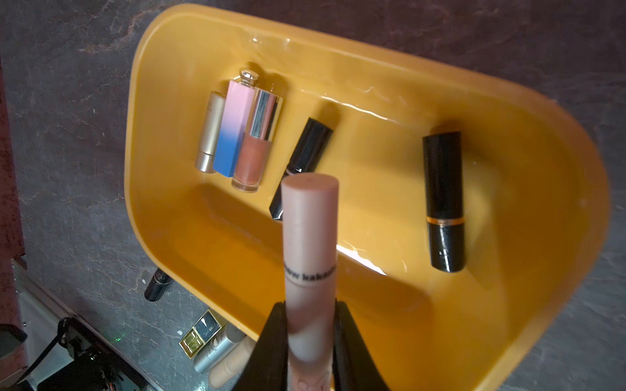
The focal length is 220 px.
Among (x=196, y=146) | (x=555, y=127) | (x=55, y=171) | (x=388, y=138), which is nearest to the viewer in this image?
(x=555, y=127)

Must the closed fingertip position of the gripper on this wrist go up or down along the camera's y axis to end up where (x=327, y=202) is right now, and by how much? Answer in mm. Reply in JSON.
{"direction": "up", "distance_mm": 48}

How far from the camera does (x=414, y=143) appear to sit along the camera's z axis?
0.475ft

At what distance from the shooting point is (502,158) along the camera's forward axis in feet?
0.381

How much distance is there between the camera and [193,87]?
17.0 cm

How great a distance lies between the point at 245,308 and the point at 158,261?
75 millimetres

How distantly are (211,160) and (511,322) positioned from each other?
0.212 m

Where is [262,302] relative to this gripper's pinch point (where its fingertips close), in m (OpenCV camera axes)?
(-0.034, 0.025, 0.065)

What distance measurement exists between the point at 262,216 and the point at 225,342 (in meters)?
0.131

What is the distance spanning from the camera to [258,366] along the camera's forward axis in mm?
62

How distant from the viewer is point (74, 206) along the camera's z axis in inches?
12.99

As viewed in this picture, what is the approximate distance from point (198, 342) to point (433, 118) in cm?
29.4

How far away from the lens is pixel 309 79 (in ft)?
0.503

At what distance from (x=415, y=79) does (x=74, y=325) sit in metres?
0.597

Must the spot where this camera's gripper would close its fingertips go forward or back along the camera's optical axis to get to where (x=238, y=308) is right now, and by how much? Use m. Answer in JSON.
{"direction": "forward", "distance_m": 0.056}

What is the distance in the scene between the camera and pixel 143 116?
0.153 metres

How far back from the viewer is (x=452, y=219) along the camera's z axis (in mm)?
129

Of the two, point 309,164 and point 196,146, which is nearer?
point 309,164

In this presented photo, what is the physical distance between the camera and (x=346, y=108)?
0.511ft

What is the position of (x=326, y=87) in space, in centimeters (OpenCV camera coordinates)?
(1.2, -6.6, 15.1)

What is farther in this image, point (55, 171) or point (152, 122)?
point (55, 171)

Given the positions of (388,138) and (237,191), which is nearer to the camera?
(388,138)

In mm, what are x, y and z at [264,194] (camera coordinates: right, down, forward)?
(-39, 3, 195)

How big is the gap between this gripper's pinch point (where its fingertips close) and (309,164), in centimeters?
9.1

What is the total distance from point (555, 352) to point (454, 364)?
0.280 ft

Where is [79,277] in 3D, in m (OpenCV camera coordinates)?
(-0.377, 0.133, 0.360)

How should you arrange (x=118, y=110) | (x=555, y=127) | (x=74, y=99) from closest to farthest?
(x=555, y=127), (x=118, y=110), (x=74, y=99)
